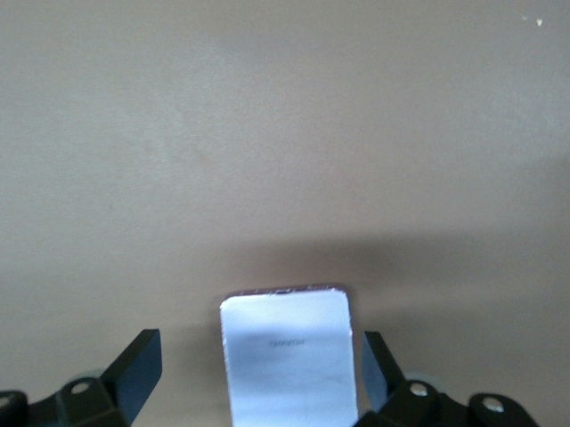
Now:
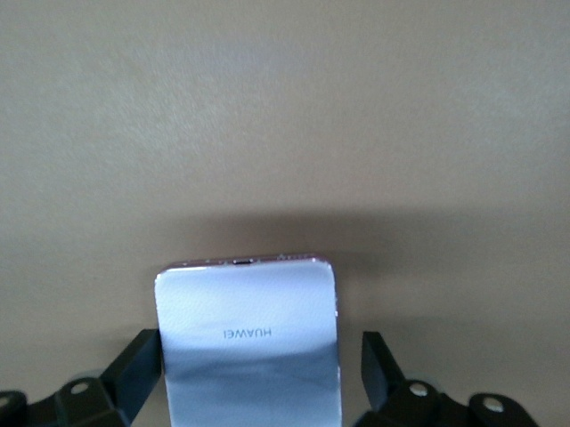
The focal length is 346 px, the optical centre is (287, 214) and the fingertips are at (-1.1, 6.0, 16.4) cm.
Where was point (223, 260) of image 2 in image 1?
[268, 290]
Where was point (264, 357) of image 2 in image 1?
[298, 361]
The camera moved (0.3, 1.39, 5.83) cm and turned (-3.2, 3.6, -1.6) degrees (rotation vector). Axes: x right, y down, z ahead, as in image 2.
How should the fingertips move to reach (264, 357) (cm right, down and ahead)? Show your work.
Same point in image 1: (298, 361)
Lens distortion: small
Without the rotation = (298, 361) rotated by (3.2, -3.6, 1.6) degrees = (272, 339)
Disparity in y = 339 − 357 = -18 px
Pixels from centre = 339 − 214 = 125 px
Depth = (focal length × move down − pixels from centre × move ahead) / disparity = (346 × 1.39 − 125 × 5.83) / (-18) = (480.94 − 728.75) / (-18) = -247.81 / (-18) = 13.8 cm
Right of the camera = (x − centre x) × depth / focal length = (264 − 287) × 13.8 / 346 = -0.9 cm
Down from the camera = (y − centre y) × depth / focal length = (357 − 214) × 13.8 / 346 = 5.7 cm
From the fingertips = (right, down, depth) − fingertips = (-0.9, 5.7, 13.8) − (-1.1, 6.0, 16.4) = (0.2, -0.3, -2.6) cm
Between the fingers? maybe
